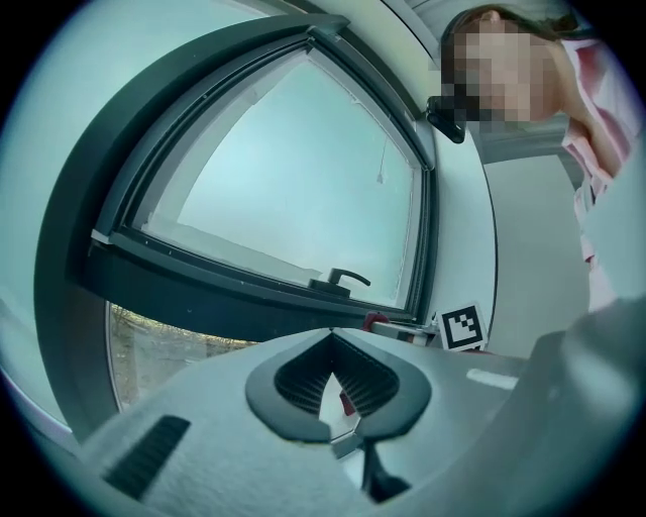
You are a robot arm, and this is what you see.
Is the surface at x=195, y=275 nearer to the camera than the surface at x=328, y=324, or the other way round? the surface at x=195, y=275
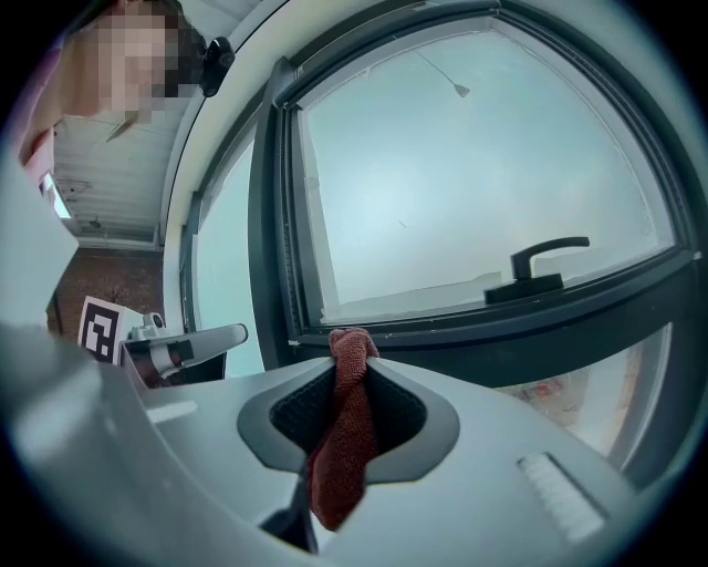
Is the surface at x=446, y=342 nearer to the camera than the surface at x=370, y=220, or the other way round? the surface at x=446, y=342
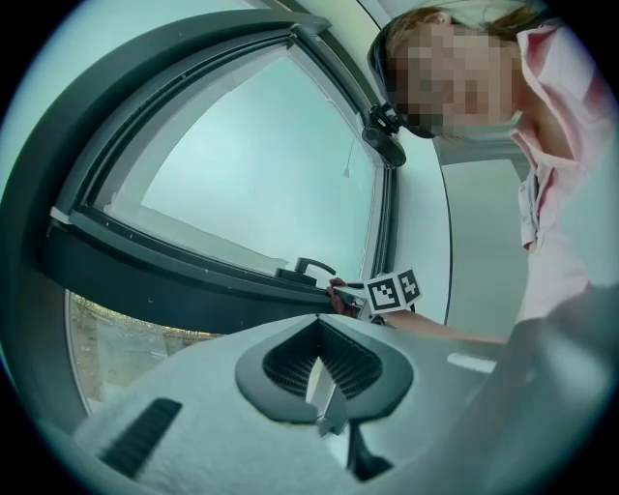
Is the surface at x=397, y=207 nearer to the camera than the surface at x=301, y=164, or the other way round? the surface at x=301, y=164
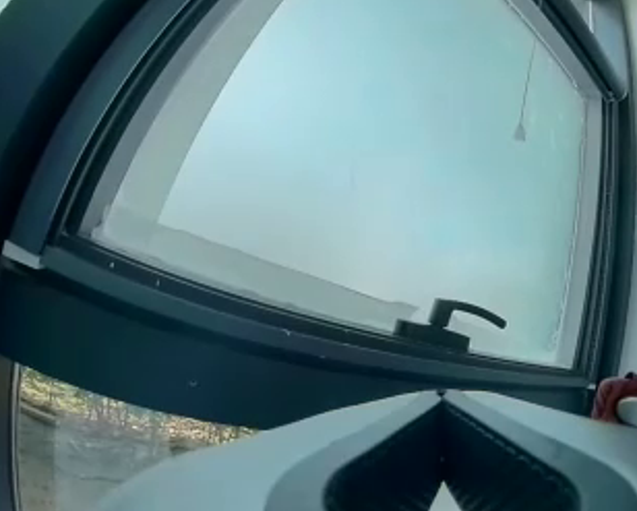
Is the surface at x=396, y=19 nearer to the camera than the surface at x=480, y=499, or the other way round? the surface at x=480, y=499
